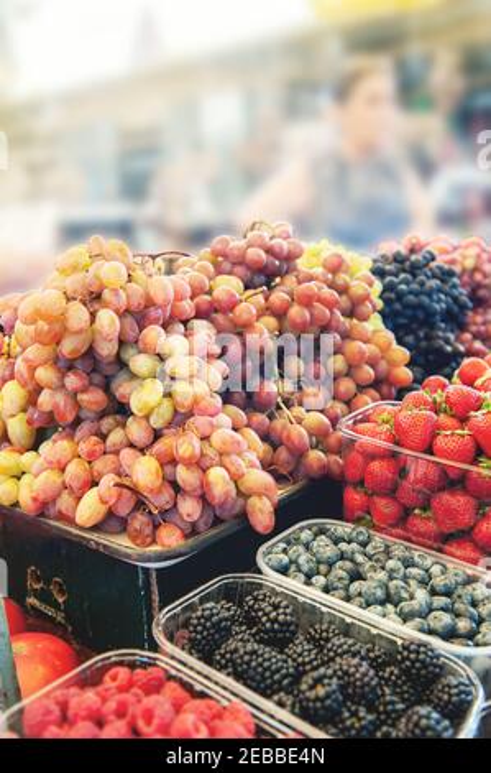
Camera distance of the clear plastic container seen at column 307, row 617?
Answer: 637 millimeters
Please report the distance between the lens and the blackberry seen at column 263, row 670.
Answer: 579 millimeters
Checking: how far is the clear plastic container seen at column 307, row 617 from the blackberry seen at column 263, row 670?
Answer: 64 millimeters
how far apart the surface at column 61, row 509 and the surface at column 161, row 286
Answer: 142 millimeters
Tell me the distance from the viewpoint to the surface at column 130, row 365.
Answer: 687 millimeters
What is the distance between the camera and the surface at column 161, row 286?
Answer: 694 millimeters
